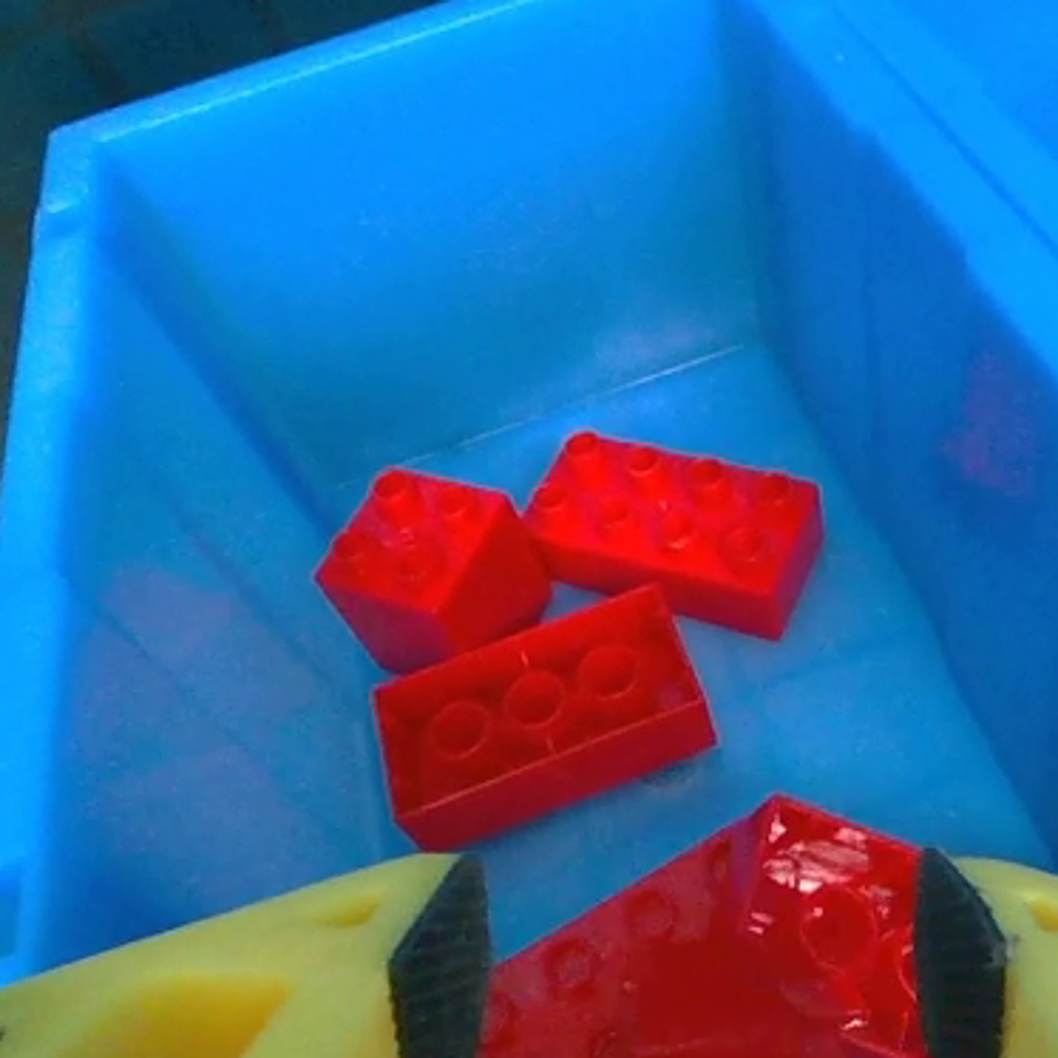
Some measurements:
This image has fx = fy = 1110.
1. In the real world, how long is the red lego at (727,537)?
Approximately 0.065 m
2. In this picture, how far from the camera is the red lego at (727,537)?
Approximately 0.243 m
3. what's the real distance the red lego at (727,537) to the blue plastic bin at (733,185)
Approximately 0.085 m
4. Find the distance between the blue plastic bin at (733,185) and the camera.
Approximately 0.262 m
